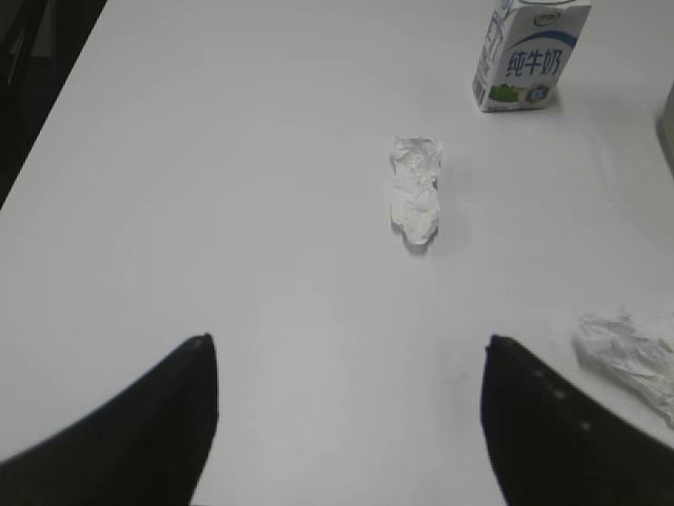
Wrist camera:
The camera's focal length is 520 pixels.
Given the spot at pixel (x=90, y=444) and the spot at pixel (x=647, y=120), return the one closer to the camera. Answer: spot at pixel (x=90, y=444)
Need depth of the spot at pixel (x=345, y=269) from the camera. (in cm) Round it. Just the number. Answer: 40
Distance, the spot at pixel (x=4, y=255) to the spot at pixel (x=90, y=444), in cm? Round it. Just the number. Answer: 39
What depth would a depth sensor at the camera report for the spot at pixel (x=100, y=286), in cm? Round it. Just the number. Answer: 38
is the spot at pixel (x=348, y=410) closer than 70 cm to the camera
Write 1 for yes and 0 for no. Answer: 1
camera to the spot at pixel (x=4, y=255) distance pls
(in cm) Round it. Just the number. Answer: 39
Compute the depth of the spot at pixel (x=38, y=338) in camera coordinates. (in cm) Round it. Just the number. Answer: 36
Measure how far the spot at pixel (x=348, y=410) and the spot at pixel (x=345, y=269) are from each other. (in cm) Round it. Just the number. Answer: 11
